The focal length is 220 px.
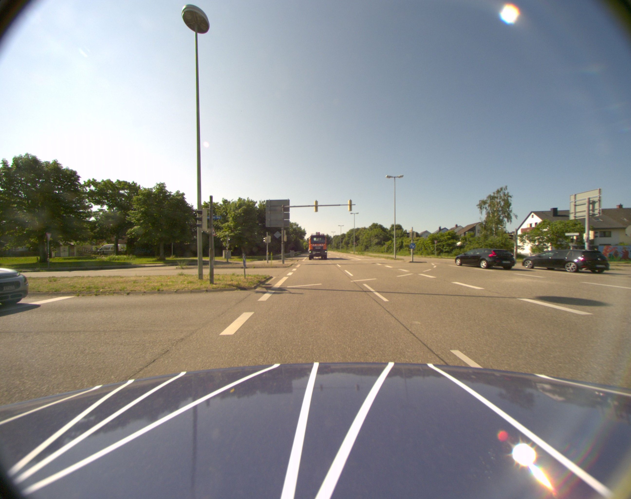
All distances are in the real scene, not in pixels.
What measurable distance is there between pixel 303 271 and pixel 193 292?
28.8 feet

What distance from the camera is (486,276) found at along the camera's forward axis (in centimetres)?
1121

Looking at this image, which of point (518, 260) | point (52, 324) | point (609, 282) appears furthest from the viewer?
point (518, 260)

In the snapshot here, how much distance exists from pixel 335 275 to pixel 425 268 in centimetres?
710

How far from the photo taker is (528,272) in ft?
46.7

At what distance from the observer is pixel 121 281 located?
1132 cm

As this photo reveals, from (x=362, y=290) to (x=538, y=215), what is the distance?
6953 cm

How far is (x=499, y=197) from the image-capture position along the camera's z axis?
40.2m

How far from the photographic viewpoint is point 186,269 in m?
19.1

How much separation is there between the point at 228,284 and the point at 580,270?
771 inches

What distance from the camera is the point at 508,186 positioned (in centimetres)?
3897

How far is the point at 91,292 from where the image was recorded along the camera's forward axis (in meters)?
8.11

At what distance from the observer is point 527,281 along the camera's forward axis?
9666 mm

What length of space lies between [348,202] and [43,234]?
31876mm

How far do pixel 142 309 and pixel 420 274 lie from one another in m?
12.5

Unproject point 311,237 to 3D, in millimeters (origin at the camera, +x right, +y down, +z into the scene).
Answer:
(-699, -1925, 29149)

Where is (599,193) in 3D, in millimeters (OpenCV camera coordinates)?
(21511, -4452, 16843)

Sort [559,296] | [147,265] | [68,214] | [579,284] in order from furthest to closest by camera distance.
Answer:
[68,214] → [147,265] → [579,284] → [559,296]

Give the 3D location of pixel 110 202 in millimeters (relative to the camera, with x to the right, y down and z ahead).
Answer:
(-38567, -9321, 41414)

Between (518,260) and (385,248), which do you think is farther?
(385,248)

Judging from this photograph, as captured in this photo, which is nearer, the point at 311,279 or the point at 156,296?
the point at 156,296

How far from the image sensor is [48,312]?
6.17 metres

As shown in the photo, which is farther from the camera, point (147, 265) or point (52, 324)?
point (147, 265)
